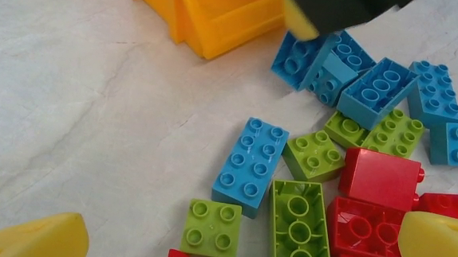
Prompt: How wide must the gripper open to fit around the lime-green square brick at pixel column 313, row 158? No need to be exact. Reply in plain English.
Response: I'd put it at 4 cm.

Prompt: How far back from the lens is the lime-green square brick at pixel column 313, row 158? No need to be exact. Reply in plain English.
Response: It's 21 cm away.

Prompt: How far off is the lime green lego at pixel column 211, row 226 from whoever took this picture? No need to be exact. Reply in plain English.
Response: Maybe 18 cm.

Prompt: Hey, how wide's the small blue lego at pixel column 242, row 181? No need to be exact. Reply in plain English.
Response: I'd say 3 cm.

